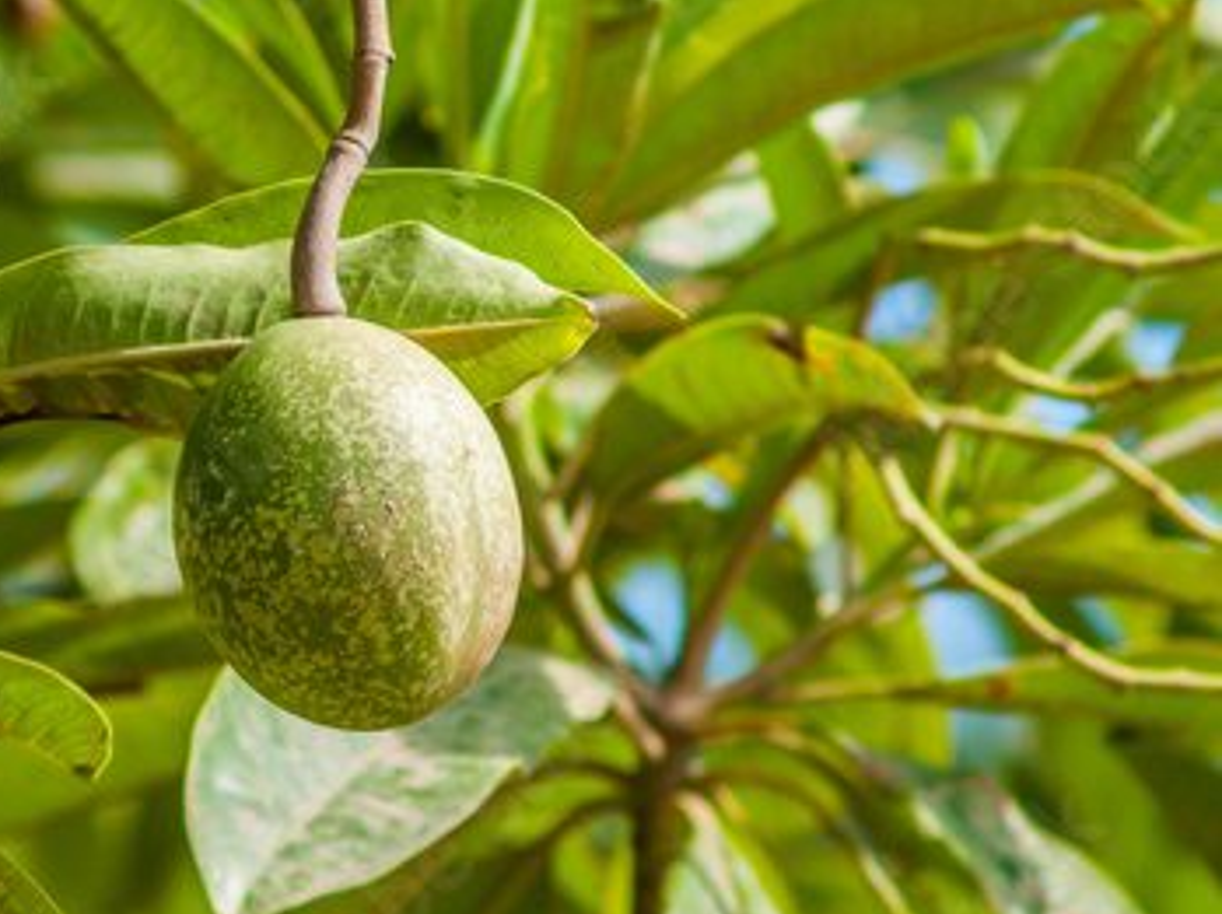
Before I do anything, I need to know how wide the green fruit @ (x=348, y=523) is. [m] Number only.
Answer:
0.06
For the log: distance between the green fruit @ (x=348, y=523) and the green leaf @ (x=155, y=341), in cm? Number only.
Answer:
7
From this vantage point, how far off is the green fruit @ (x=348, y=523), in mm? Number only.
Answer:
508
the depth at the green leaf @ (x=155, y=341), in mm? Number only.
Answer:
554
